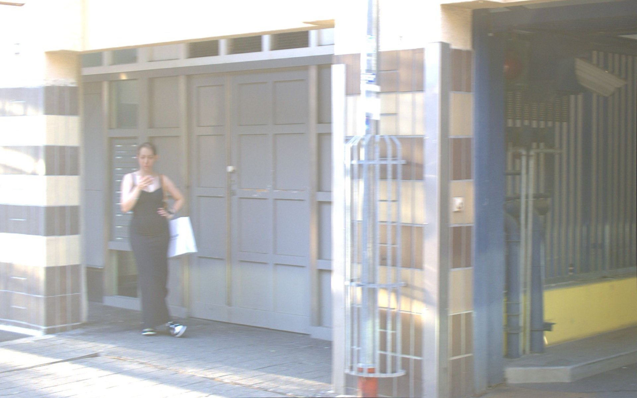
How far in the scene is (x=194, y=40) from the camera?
26.7 ft

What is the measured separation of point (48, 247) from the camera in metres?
9.24

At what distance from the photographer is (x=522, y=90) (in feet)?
23.9

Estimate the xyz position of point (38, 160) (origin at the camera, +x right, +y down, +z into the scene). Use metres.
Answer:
(-2.26, -0.28, 9.27)

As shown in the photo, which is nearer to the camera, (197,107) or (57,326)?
(57,326)

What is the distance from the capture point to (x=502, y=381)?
22.5ft

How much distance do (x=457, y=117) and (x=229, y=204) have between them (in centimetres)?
382

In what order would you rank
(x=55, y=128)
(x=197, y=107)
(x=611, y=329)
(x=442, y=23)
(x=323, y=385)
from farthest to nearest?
(x=197, y=107) > (x=55, y=128) > (x=611, y=329) > (x=323, y=385) > (x=442, y=23)

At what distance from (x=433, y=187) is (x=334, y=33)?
1378mm

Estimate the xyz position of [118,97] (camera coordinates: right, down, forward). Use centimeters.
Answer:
(-189, -93, 1090)

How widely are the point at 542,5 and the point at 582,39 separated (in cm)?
130

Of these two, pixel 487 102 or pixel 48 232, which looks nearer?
pixel 487 102

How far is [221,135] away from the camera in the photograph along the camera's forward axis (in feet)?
32.4

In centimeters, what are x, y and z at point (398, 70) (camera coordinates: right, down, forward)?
(48, -72, 660)

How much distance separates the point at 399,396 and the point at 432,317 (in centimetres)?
52

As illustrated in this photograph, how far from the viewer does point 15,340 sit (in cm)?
938

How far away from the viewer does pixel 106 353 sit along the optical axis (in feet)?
28.0

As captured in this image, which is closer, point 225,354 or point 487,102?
point 487,102

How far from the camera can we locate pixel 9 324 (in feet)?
31.6

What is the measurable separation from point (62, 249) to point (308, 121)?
2.25m

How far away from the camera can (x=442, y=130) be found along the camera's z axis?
6.35 meters

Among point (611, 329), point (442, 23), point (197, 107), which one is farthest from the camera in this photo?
point (197, 107)

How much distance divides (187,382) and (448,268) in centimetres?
212
